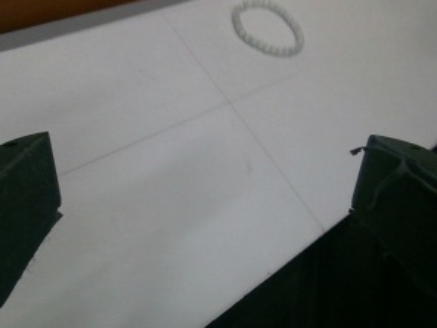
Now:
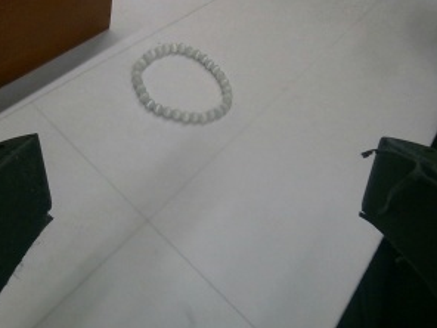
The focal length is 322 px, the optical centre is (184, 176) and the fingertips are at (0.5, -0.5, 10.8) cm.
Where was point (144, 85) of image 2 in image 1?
[240, 20]
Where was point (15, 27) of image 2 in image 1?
out of view
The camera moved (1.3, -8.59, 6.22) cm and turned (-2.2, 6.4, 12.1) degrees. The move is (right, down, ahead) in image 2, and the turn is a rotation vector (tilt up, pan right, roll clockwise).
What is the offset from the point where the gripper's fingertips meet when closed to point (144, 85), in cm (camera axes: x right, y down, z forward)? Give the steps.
In image 1: (240, 20)
Lens distortion: small
With the camera's turn undone = (240, 20) rotated by (2.2, -6.4, -12.1) degrees = (169, 1)
Parallax in y = 1 - 85 = -84 px
Pixels from centre = 1 - 176 = -175 px
Depth = (focal length * move down - pixels from centre * move ahead) / parallax = (322 * (-8.59) - (-175) * 6.22) / (-84) = (-2765.98 - (-1088.5)) / (-84) = -1677.48 / (-84) = 20.0 cm
Right of the camera = (x - centre x) * depth / focal length = (144 - 184) * 20.0 / 322 = -2.5 cm
Down from the camera = (y - centre y) * depth / focal length = (85 - 176) * 20.0 / 322 = -5.7 cm
From the fingertips = (right, down, depth) - fingertips = (-2.5, -5.7, 20.0) - (0.5, -0.5, 10.8) = (-3.0, -5.2, 9.2) cm
If I closed now, would that point be between the fingertips? no
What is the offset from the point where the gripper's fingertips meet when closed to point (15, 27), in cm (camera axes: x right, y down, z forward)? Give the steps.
In image 1: out of view, so can't triangulate
Depth by eye ≈ 15.5 cm
Right of the camera = (x - centre x) * depth / focal length = (15 - 184) * 15.5 / 322 = -8.1 cm
Down from the camera = (y - centre y) * depth / focal length = (27 - 176) * 15.5 / 322 = -7.2 cm
From the fingertips = (right, down, depth) - fingertips = (-8.1, -7.2, 15.5) - (0.5, -0.5, 10.8) = (-8.6, -6.7, 4.7) cm
If I closed now, would that point be between the fingertips? no
